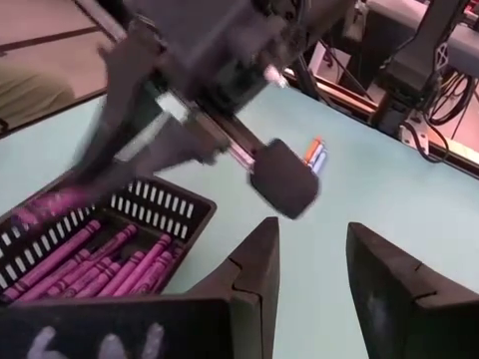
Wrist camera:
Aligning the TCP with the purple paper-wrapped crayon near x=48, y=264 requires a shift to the left.
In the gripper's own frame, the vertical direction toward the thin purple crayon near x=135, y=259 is down.
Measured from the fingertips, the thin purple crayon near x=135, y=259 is 20.4 centimetres away.
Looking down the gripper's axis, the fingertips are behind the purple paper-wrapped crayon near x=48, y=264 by 10.0 centimetres.
